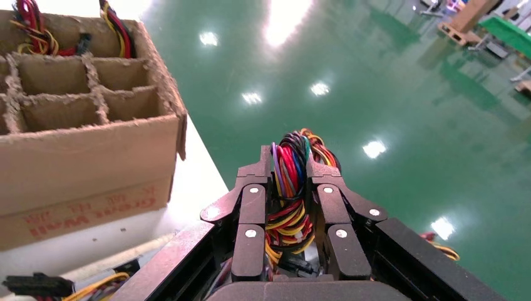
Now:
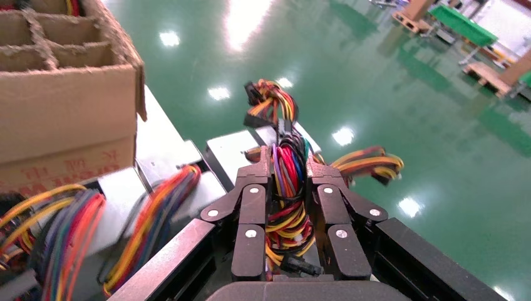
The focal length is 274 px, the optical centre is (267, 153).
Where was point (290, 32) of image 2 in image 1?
[328, 43]
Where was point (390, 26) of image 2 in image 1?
[434, 37]
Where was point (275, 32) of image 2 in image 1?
[312, 43]
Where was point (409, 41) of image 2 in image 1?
[454, 53]
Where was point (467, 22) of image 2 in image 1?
[523, 36]
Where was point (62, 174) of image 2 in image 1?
[104, 207]
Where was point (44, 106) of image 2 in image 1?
[93, 157]
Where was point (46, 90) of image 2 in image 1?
[96, 143]
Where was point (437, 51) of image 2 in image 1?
[486, 65]
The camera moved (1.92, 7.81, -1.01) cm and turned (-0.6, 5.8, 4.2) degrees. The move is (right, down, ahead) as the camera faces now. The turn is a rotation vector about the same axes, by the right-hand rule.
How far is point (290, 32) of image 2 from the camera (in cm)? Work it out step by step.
In image 1: (328, 43)
Lens distortion: small
With the camera's turn undone = (328, 43) rotated by (0.6, -5.8, -4.2) degrees = (291, 38)
Parallax in y = 38 - 32 = 6 px, too small to triangulate
Depth by eye ~ 325.0 cm
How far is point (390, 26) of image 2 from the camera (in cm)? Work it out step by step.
In image 1: (434, 37)
Lens distortion: small
With the camera's turn undone = (434, 37) rotated by (0.6, -5.8, -4.2) degrees = (390, 29)
Parallax in y = 29 - 26 = 3 px, too small to triangulate
Depth by eye ~ 490.9 cm
